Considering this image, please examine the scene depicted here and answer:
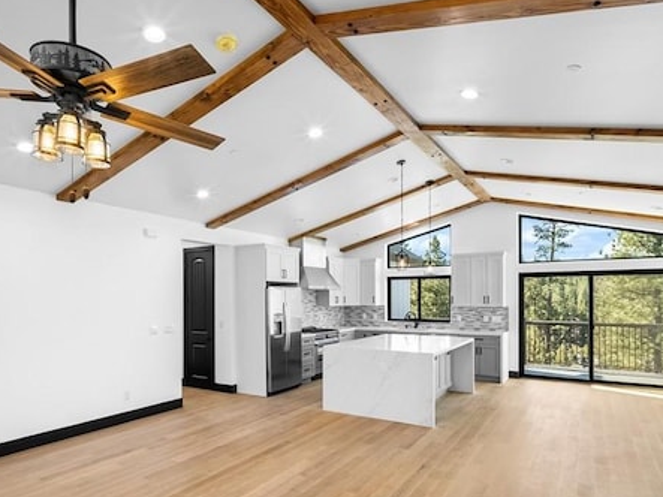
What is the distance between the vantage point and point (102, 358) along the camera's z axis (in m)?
5.12

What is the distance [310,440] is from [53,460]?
7.90 feet

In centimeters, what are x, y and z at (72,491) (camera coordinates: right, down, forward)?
(-200, 188, 341)

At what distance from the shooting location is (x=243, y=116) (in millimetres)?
4226

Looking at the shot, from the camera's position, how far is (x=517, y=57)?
3204 millimetres

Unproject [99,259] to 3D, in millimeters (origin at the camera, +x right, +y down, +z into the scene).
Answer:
(-2643, 133, 5184)

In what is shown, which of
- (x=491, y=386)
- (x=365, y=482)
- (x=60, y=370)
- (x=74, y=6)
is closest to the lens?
(x=74, y=6)

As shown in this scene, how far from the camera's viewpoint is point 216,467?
12.8ft

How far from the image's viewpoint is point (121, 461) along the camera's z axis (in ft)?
13.3

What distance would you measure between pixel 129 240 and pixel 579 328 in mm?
7152

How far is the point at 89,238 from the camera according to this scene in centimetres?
510

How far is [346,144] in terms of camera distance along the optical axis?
5359mm

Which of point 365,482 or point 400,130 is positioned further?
point 400,130

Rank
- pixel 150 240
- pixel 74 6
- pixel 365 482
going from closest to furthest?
1. pixel 74 6
2. pixel 365 482
3. pixel 150 240

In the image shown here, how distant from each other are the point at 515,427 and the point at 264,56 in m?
4.59

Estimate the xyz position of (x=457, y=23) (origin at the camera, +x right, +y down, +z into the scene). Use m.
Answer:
(0.72, -1.30, 2.80)

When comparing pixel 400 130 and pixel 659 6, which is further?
pixel 400 130

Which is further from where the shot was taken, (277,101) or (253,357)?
(253,357)

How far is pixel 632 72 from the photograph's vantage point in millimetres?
3123

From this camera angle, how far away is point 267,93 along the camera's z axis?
3.97 m

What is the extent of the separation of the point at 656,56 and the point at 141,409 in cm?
589

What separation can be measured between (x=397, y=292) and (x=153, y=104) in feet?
22.3

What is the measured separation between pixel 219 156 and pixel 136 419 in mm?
3290
